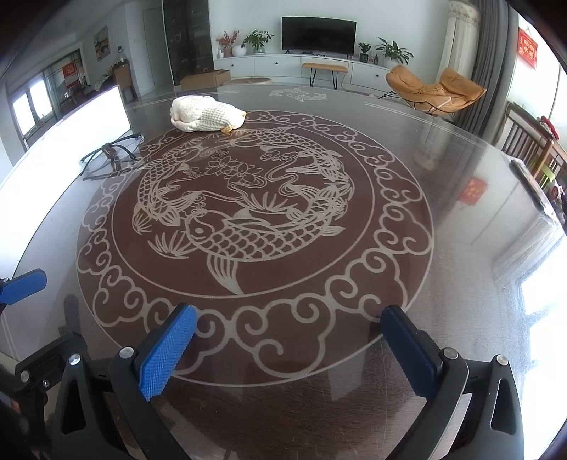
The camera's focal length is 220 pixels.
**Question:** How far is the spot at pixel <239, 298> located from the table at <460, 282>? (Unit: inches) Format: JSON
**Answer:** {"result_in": 6.1}

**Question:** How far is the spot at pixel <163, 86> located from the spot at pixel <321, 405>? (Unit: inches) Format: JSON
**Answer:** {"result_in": 186.2}

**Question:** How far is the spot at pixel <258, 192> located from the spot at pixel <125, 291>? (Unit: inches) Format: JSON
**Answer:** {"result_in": 5.0}

